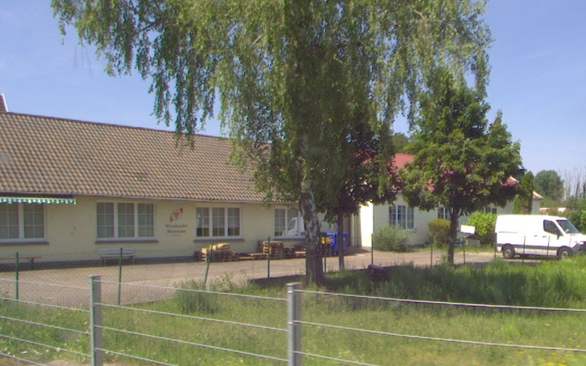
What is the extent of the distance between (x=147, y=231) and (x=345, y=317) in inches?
733

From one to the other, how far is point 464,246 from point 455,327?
31.0 metres

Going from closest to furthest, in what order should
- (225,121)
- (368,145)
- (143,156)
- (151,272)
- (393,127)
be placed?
(393,127) < (225,121) < (368,145) < (151,272) < (143,156)

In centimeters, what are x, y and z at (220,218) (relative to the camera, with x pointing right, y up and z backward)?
(-354, -173, -3076)

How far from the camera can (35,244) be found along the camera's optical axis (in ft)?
83.4

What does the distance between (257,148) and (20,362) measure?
7.81 m

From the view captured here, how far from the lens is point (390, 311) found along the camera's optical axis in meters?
12.4

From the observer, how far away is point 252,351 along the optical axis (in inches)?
276

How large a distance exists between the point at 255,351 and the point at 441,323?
513 cm

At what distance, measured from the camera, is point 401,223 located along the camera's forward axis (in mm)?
39055

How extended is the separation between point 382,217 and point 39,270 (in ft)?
67.5

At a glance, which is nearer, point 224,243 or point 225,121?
point 225,121

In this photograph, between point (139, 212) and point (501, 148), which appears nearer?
point (501, 148)

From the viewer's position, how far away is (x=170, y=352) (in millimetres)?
7361

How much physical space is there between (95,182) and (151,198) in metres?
2.38

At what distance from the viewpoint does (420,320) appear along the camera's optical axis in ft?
37.2

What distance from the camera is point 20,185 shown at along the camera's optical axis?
983 inches

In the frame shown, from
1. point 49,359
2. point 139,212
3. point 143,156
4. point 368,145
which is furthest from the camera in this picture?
point 143,156

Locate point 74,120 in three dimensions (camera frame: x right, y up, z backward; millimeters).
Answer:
(-10684, 2838, -31805)

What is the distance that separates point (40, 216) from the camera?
25.8m

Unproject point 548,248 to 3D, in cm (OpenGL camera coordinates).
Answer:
(1125, -273, -2505)

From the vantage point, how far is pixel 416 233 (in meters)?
39.7

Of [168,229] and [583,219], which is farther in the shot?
[583,219]
